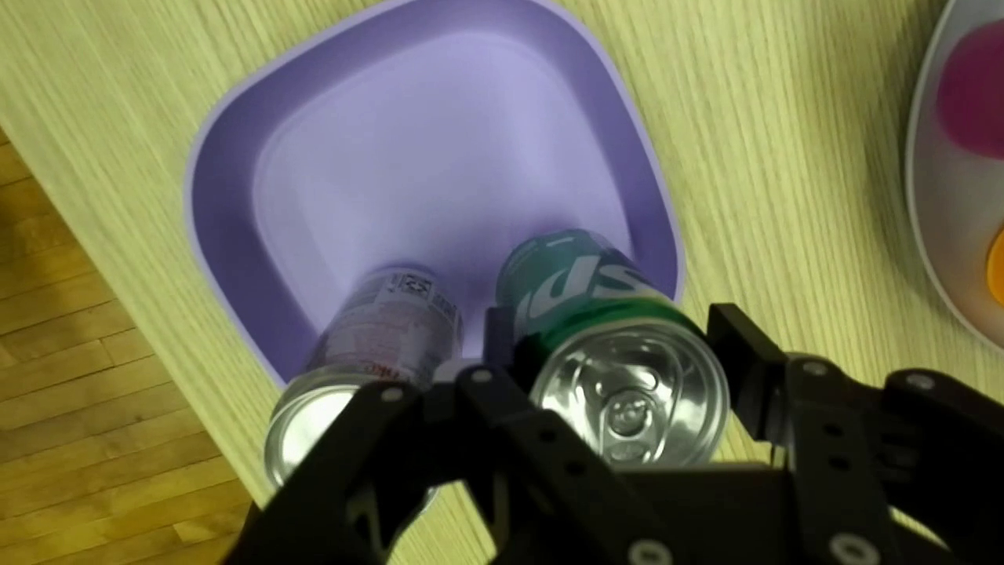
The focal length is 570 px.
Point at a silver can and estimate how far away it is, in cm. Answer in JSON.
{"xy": [392, 334], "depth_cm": 20.1}
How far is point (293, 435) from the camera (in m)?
0.168
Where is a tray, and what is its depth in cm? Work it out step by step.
Location: (434, 138)
Endpoints: (193, 248), (638, 118)
Size in pixels = √((638 - 193)² + (248 - 118)²) = 464 px
Actual size ≈ 18.5 cm
Depth = focal length × actual size / size in pixels = 570 × 18.5 / 464 = 22.7 cm
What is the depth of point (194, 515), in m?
1.218
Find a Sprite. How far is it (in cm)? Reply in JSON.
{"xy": [629, 379], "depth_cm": 15.3}
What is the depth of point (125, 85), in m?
0.243
